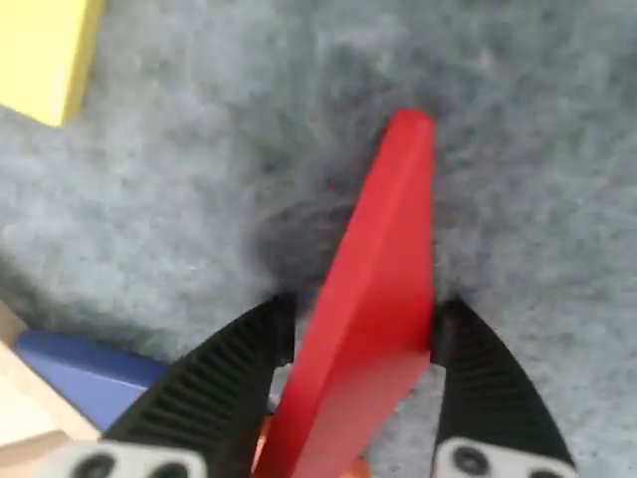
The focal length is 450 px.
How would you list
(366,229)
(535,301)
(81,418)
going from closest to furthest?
(366,229)
(535,301)
(81,418)

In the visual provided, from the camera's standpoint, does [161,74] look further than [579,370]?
No

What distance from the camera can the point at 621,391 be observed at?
124 millimetres

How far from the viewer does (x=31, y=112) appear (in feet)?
0.274

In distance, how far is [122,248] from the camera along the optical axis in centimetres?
11.0

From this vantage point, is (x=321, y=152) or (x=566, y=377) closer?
(x=321, y=152)

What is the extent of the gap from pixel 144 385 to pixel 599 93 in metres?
0.125

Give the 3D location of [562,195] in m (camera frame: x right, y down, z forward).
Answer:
(0.051, -0.008, 0.094)

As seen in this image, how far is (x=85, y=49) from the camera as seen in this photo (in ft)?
0.268

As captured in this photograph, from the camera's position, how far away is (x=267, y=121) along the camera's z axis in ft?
0.291

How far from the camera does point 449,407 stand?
3.29 inches

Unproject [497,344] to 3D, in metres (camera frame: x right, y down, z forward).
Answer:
(0.040, 0.024, 0.099)

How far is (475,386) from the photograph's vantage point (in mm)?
89

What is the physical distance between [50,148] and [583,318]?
0.128 meters

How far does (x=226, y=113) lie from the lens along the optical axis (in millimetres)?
88

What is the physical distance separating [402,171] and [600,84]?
0.039 metres

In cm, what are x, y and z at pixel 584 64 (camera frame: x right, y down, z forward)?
(4.7, -3.0, 7.9)

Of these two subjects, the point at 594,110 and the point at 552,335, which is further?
the point at 552,335

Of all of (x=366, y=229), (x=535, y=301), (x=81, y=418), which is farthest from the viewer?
(x=81, y=418)

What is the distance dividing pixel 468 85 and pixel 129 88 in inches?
2.50

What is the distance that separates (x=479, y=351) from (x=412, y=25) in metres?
0.067

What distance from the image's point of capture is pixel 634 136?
0.086 meters

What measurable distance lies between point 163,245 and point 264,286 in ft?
0.085
